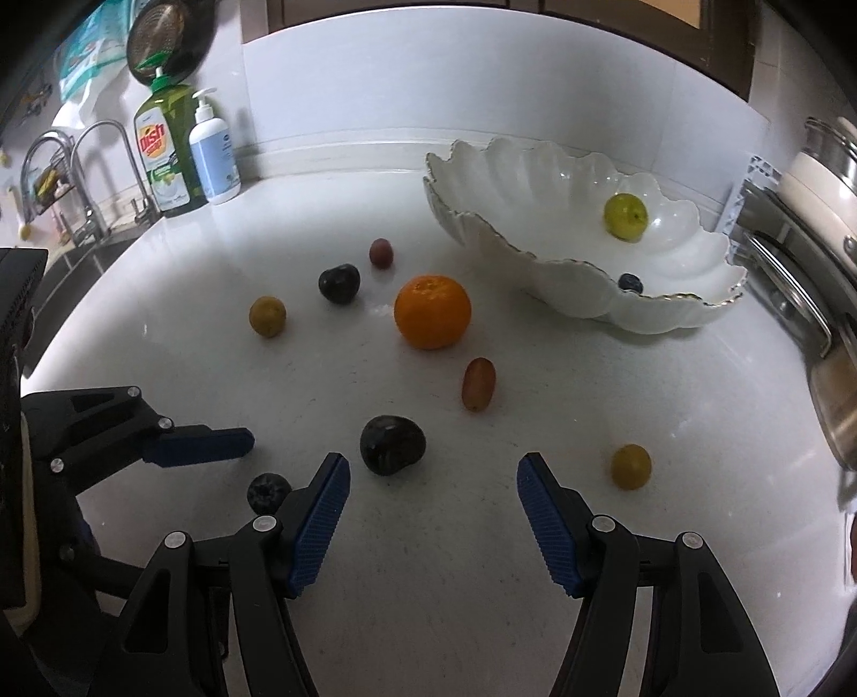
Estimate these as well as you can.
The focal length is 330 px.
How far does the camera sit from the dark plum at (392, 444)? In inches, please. roughly 5.4 in
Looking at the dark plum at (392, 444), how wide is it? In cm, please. roughly 2.9 cm
